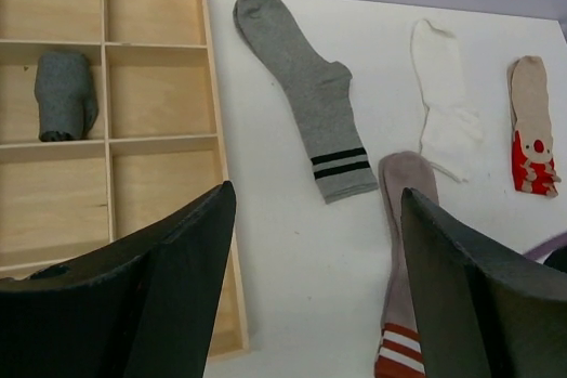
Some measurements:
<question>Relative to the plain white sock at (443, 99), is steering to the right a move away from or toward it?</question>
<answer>toward</answer>
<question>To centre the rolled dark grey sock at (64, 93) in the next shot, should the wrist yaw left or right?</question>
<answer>left</answer>
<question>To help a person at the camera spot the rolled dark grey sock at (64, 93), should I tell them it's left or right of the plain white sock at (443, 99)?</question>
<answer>left</answer>
